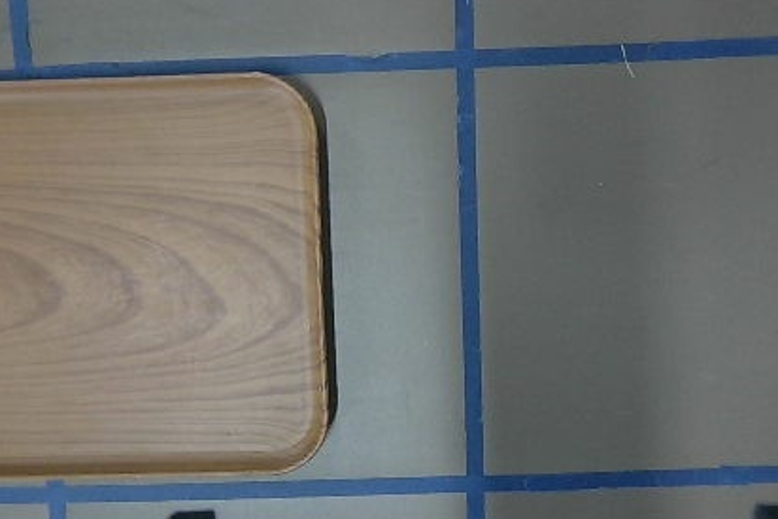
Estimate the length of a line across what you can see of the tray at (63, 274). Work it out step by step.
Actual size ≈ 22.6 cm
Opposite edges: (59, 81), (65, 474)
Size in pixels = √((65 − 59)² + (474 − 81)²) = 393 px
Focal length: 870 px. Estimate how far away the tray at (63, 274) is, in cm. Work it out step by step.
Distance = focal length × actual size / size in pixels = 870 × 22.6 / 393 = 50.0 cm
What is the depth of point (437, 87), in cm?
48.1
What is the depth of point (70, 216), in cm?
49.1
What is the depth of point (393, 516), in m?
0.506
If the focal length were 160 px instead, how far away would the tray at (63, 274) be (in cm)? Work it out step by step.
Distance = focal length × actual size / size in pixels = 160 × 22.6 / 393 = 9.2 cm
